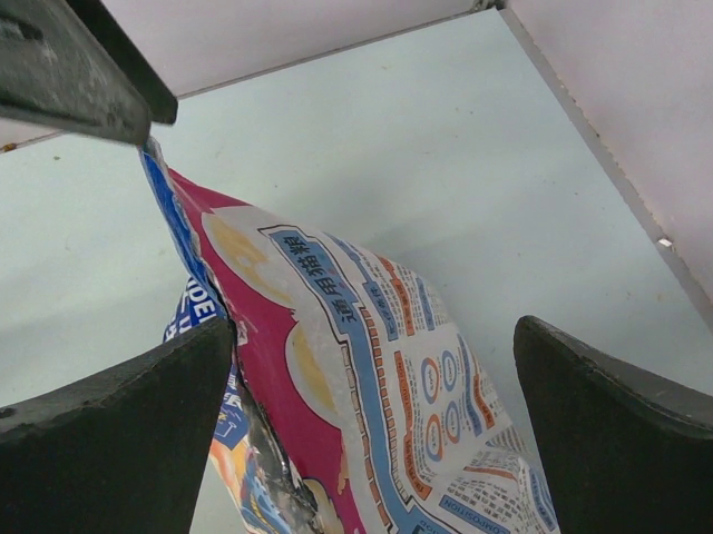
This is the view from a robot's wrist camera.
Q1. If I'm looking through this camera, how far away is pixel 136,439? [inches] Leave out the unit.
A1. 3.6

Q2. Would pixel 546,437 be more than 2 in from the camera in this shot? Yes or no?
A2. yes

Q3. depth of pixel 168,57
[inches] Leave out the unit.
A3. 21.4

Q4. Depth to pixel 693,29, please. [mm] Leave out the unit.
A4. 393

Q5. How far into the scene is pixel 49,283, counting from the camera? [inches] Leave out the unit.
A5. 18.2

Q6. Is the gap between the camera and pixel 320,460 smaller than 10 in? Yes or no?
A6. yes

